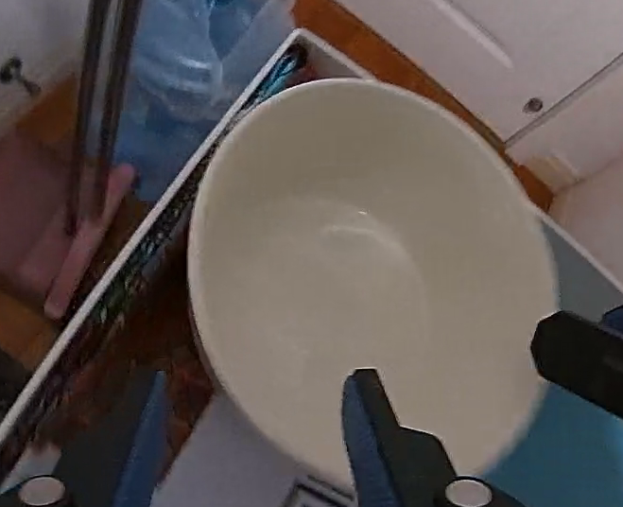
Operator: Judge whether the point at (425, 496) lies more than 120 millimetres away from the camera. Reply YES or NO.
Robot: NO.
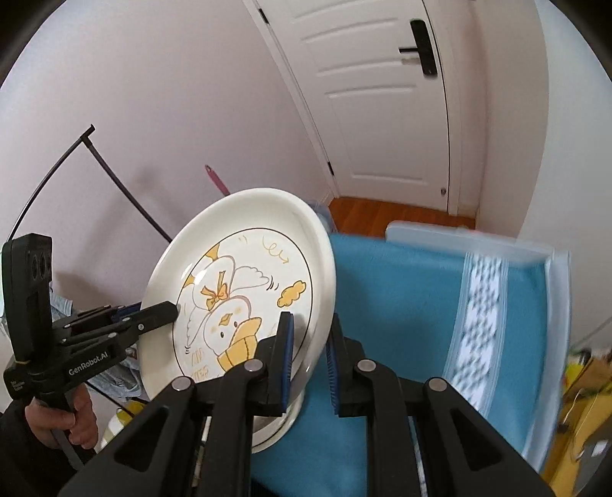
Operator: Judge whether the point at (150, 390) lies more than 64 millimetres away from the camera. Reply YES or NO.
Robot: YES.
